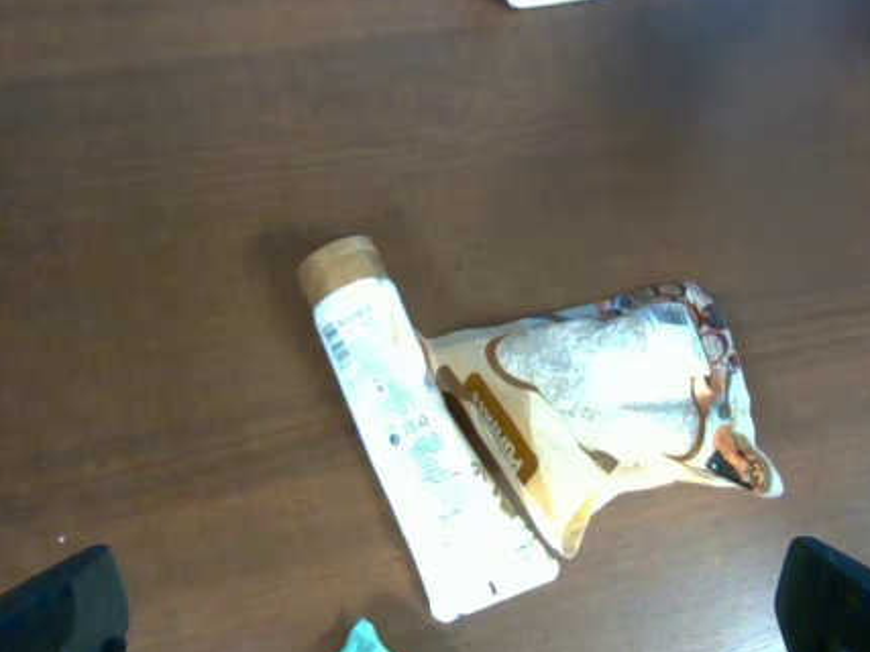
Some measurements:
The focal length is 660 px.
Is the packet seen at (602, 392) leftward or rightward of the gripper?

Right.

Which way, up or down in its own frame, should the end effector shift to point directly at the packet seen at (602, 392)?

Down.

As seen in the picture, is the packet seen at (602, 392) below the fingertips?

No.

